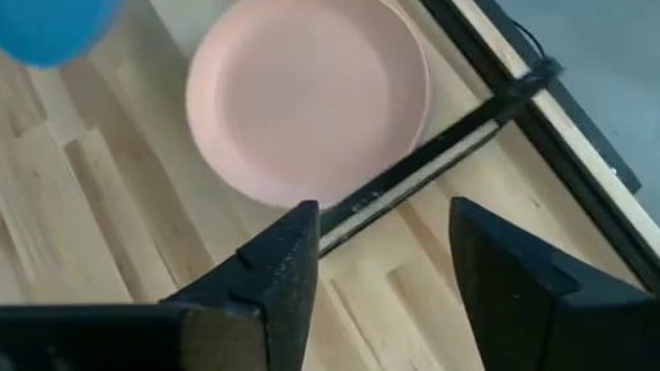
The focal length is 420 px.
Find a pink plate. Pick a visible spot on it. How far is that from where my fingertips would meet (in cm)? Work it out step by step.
Where the fingertips would meet: pixel (384, 216), depth ≈ 10.9 cm
Pink plate: pixel (307, 86), depth ≈ 35.9 cm
Ahead = object depth − fingertip depth = 35.9 − 10.9 = 25.0 cm
Right of the fingertips ≈ -4.2 cm
Down from the fingertips ≈ -6.8 cm
Straight-line distance = √(ahead² + right² + down²) = √(25.0² + (-4.2)² + (-6.8)²) = 26.2 cm
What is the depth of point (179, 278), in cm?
40.5
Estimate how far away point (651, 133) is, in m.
1.183
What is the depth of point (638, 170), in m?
1.165
